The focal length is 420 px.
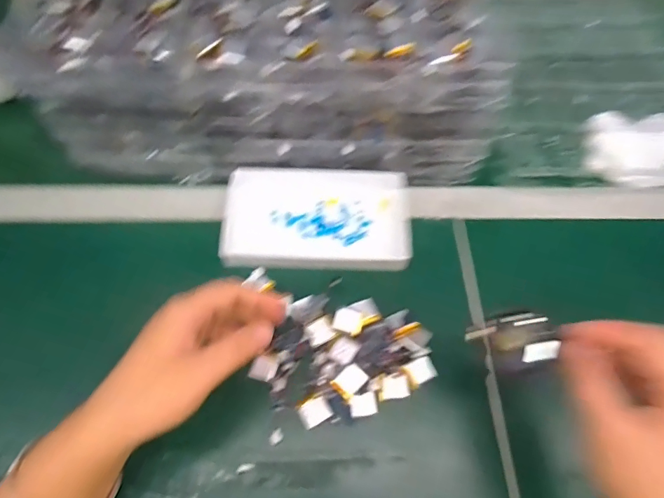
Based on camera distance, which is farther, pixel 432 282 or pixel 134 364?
pixel 432 282

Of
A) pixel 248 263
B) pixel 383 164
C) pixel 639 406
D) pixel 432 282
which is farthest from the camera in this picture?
pixel 432 282

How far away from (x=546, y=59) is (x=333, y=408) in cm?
54.1

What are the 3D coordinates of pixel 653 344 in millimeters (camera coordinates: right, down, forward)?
(179, 53, 241)

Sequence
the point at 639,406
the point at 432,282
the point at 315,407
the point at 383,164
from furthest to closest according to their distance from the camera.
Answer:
the point at 432,282 → the point at 383,164 → the point at 315,407 → the point at 639,406

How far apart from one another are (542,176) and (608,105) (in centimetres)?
15.9

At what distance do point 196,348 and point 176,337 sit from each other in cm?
1.4

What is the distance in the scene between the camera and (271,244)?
1.359ft

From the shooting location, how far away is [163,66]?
0.357 metres

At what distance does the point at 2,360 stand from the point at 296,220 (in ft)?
1.258

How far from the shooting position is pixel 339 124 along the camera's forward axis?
0.405m

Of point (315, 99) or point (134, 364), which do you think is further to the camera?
point (315, 99)

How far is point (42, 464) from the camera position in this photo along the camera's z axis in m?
0.242

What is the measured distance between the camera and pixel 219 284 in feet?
0.952

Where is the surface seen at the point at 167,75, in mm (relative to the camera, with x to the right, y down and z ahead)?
(-144, -152, 360)

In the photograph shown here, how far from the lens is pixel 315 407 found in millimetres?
345

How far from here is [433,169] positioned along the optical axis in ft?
1.459

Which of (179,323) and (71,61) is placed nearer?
(179,323)

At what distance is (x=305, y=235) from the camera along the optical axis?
1.404 ft

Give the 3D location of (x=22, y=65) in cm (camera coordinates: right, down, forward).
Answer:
(-25.9, -15.4, 34.1)

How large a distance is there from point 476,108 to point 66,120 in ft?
1.273

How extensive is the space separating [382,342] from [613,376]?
0.169 m

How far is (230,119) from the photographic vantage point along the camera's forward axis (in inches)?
15.66
